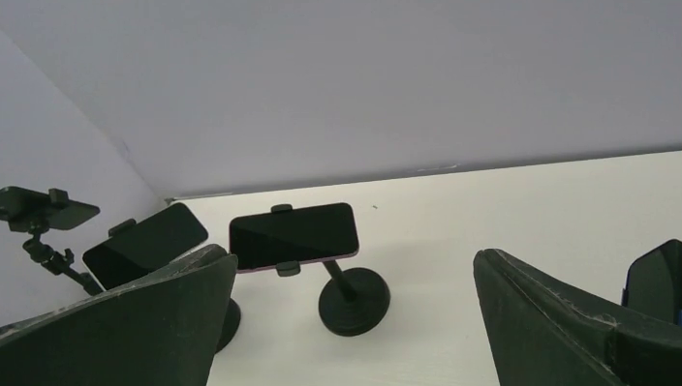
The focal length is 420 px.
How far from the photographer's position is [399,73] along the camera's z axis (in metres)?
0.660

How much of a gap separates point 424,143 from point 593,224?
0.302 meters

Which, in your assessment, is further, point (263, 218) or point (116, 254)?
point (116, 254)

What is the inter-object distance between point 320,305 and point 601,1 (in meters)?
0.566

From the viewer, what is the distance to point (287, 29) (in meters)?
0.651

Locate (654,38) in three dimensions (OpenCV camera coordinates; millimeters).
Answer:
(413, -204, 530)

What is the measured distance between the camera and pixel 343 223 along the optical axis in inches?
19.37

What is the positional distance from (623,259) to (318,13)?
0.548 metres

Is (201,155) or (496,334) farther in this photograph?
(201,155)

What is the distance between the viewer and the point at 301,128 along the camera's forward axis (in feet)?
2.597

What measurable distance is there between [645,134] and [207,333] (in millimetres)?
737

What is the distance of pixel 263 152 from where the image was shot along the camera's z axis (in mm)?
863

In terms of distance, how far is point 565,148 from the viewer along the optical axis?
0.684 meters

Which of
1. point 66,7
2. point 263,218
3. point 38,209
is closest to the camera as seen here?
point 263,218

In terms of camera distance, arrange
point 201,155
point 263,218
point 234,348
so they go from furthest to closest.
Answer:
1. point 201,155
2. point 234,348
3. point 263,218

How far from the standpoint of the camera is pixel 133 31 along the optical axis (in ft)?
2.372

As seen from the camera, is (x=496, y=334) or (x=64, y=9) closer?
(x=496, y=334)

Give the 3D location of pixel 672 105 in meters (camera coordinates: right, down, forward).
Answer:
(0.487, -0.128, 0.588)

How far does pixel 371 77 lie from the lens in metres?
0.678

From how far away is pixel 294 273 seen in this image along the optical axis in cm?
46.9

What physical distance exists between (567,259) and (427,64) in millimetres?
350

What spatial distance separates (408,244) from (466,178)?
0.168m

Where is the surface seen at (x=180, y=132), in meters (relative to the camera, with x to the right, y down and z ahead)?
(-0.329, -0.125, 0.876)
